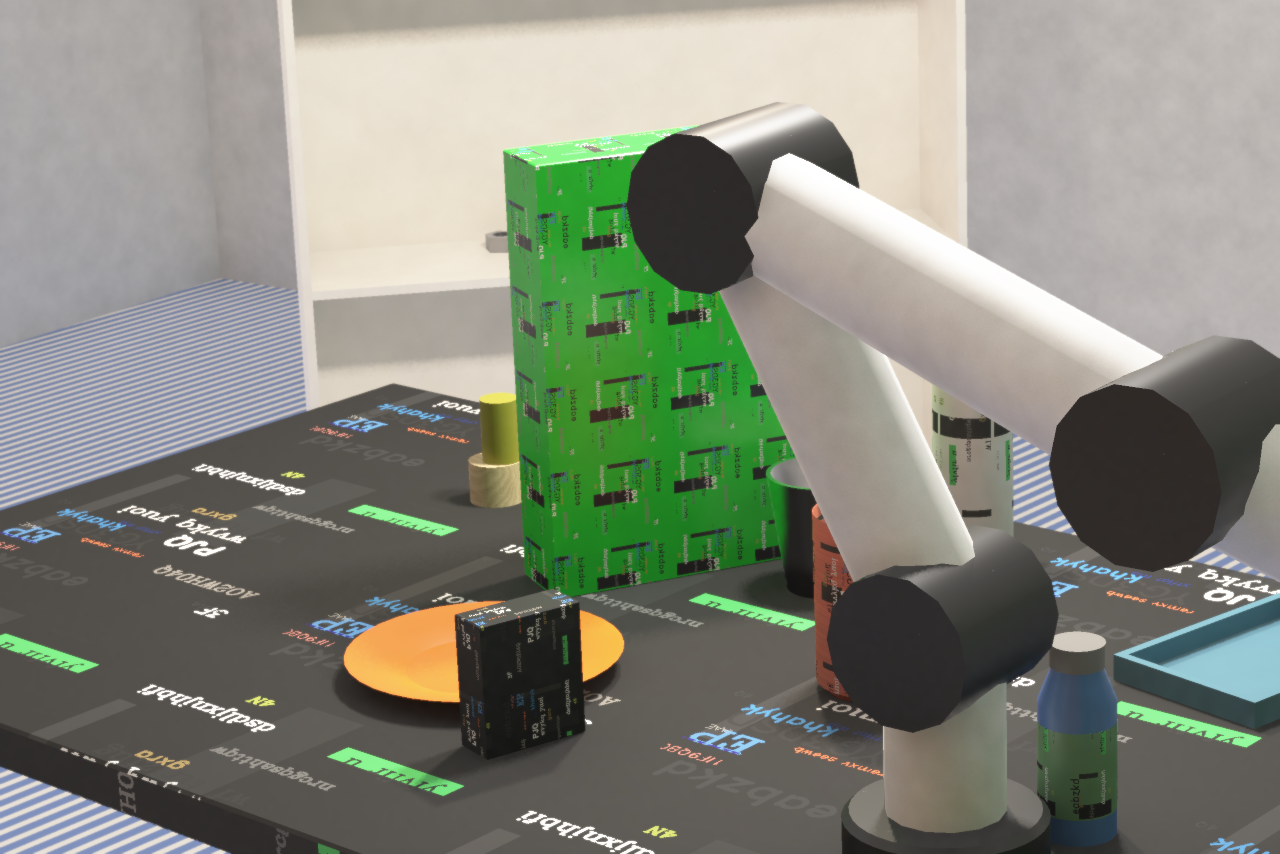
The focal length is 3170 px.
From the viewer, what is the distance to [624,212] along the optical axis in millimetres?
2037

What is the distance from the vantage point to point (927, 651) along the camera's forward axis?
158.3 cm

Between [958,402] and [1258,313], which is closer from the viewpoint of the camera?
[958,402]

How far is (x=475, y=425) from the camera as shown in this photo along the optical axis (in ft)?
8.131

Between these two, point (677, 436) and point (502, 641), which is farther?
point (677, 436)

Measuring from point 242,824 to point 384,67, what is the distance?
1.758 meters

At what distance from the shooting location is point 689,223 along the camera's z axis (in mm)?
1606

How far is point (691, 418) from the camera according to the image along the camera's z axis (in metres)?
2.094

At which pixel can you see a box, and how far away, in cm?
[520, 673], 183.3 cm

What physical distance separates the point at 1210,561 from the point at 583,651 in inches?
97.96

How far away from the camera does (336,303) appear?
3.492 metres

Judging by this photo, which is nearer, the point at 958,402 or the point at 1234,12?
the point at 958,402

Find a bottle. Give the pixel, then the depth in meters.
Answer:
[1078, 742], 1.672 meters

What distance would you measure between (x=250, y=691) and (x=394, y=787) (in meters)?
0.186

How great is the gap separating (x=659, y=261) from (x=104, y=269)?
14.167ft

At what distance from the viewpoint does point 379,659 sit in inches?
77.43

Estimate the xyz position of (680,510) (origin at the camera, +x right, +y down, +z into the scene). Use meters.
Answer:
(0.027, 0.055, 2.108)

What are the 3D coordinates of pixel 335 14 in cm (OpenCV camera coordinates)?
(-32.7, -44.2, 340.2)

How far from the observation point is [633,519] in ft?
6.876
